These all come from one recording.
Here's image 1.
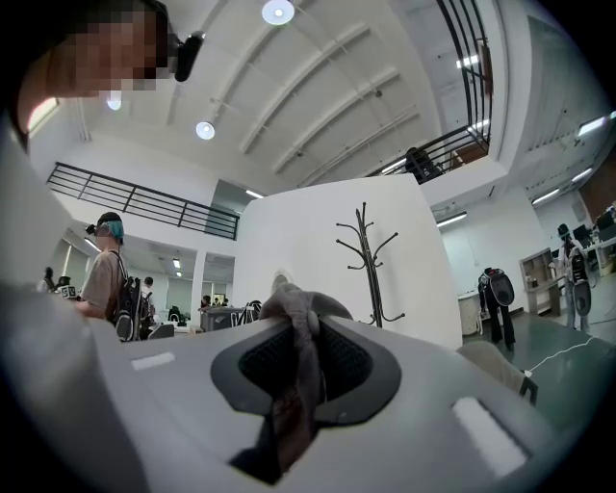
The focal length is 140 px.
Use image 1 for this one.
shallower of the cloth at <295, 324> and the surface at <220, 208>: cloth at <295, 324>
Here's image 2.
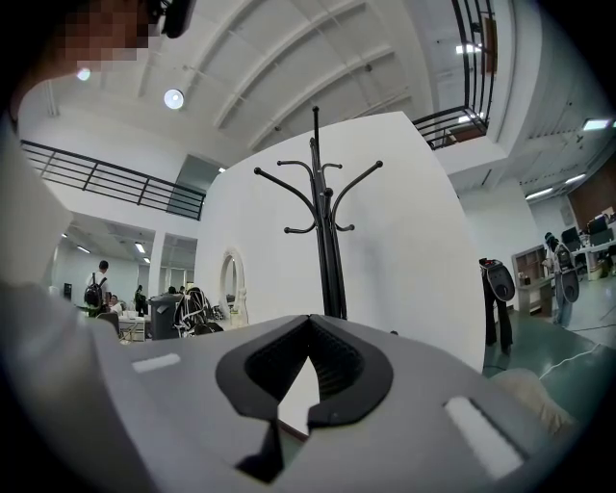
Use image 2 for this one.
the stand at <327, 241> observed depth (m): 0.39
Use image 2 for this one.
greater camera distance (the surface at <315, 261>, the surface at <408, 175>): surface at <315, 261>
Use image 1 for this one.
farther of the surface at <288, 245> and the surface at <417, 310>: surface at <288, 245>
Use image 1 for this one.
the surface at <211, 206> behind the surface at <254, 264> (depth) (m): 1.88
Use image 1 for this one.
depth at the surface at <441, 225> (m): 2.84
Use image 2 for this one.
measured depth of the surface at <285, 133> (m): 4.53
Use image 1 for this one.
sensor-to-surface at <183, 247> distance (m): 2.93
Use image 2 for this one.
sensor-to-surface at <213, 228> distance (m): 2.16
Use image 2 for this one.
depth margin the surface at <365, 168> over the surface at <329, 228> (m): 0.29
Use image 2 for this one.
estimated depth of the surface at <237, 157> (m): 4.67
